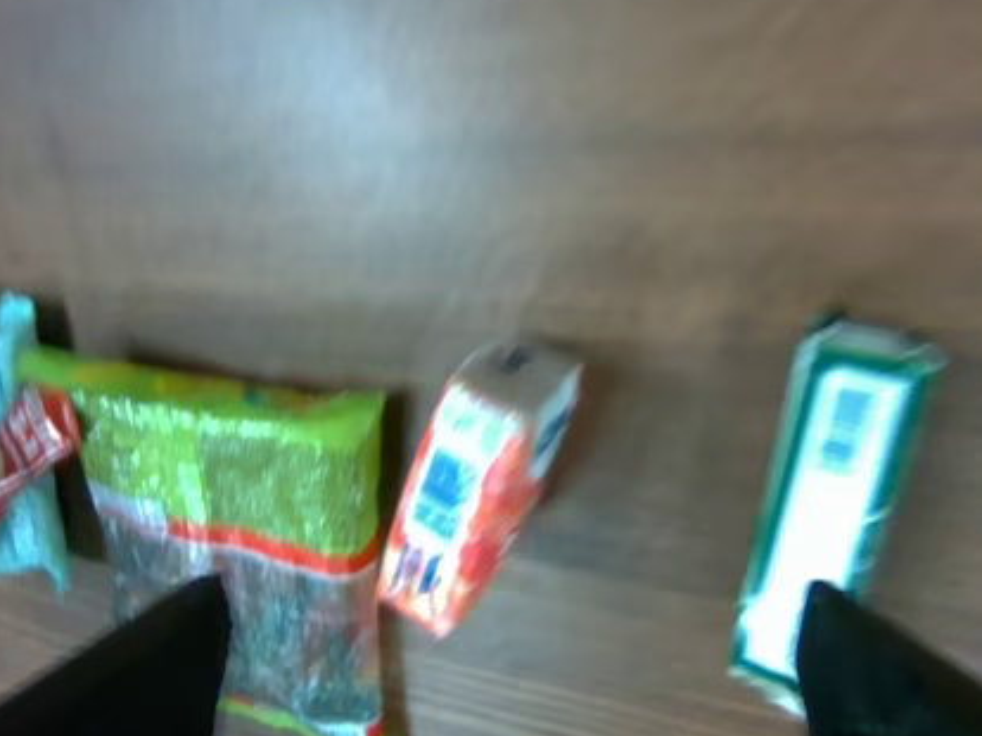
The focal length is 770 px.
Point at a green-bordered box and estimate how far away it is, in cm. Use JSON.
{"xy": [864, 366], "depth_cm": 17.2}
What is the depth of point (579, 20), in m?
0.208
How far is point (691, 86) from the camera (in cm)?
20.2
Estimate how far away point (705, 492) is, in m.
0.227
